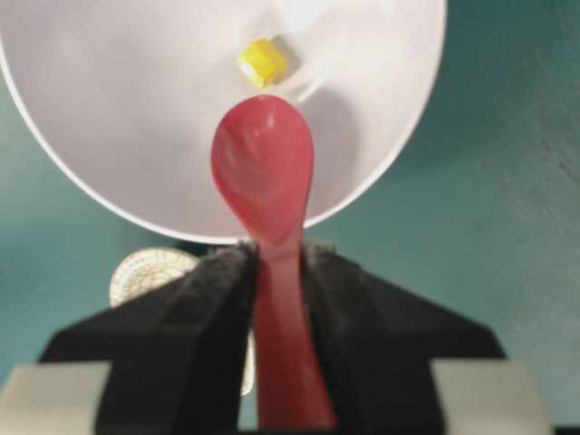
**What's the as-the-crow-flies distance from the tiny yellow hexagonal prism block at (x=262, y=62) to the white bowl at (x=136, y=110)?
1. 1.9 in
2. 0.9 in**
1

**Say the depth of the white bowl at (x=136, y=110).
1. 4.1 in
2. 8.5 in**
2

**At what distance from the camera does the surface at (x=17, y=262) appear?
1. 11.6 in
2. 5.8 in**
1

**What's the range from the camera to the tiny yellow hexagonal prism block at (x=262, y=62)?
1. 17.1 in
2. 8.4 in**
2

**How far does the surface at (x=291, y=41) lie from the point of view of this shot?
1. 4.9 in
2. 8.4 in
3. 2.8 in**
2

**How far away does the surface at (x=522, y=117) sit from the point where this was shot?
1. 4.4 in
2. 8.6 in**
2

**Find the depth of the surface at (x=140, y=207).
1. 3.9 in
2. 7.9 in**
2

